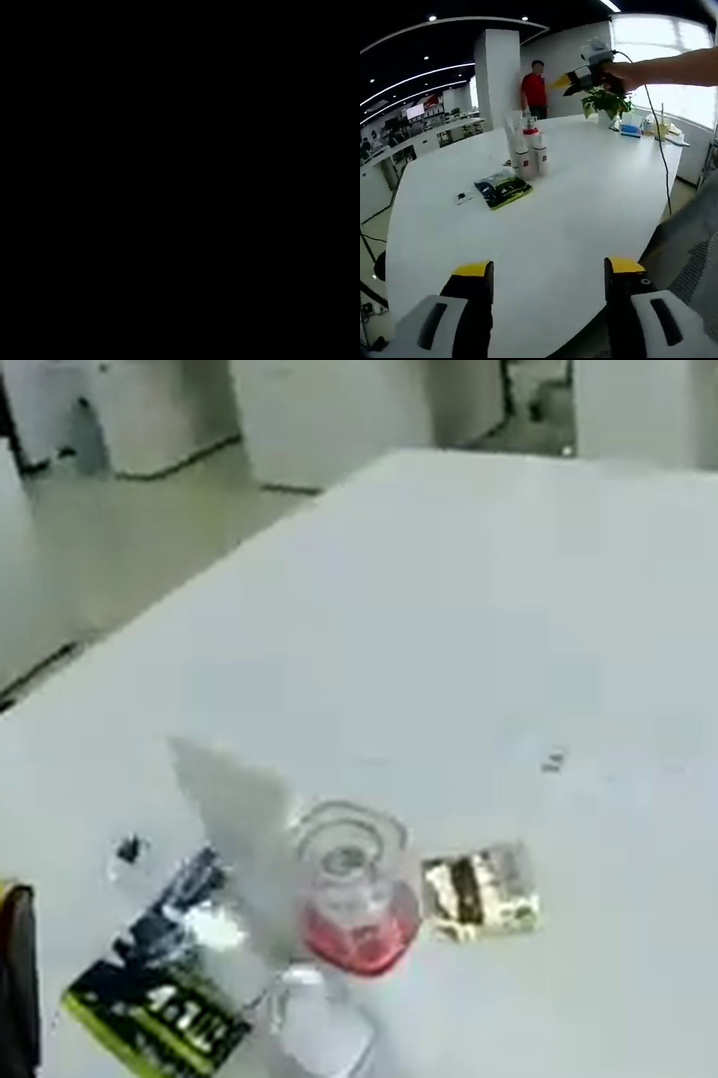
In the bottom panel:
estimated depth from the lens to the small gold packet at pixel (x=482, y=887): 40.3 centimetres
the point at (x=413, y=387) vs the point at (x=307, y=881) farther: the point at (x=413, y=387)
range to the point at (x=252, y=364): 264.0 centimetres
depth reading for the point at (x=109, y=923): 41.8 centimetres
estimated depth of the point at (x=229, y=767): 23.2 centimetres
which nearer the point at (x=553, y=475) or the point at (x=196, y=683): the point at (x=196, y=683)
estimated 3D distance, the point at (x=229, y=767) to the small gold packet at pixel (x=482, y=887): 22.4 centimetres
